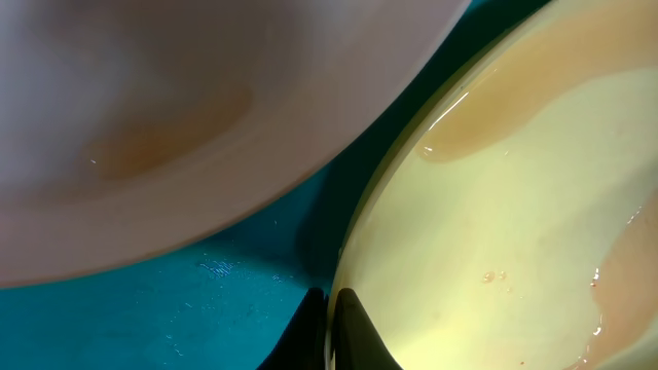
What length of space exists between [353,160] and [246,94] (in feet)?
0.102

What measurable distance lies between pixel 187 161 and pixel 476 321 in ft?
0.358

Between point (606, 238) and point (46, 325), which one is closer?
point (46, 325)

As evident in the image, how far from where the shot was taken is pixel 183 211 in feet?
0.227

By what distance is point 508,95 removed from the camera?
83 mm

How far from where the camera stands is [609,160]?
0.100 metres

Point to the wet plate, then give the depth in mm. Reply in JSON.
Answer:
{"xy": [514, 226], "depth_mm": 104}

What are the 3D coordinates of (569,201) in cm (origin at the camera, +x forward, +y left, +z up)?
(10.4, -7.5, -0.5)

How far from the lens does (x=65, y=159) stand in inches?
2.75

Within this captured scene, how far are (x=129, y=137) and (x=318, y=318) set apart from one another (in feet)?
0.186

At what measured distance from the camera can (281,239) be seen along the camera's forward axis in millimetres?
91

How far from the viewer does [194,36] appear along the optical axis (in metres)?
0.066

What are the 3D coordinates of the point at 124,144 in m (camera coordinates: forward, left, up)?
(0.071, 0.044, 0.009)

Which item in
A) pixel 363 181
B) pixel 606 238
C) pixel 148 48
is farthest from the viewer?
pixel 606 238

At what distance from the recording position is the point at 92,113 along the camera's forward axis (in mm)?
69

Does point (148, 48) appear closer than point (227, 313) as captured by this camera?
Yes

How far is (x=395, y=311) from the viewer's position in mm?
107
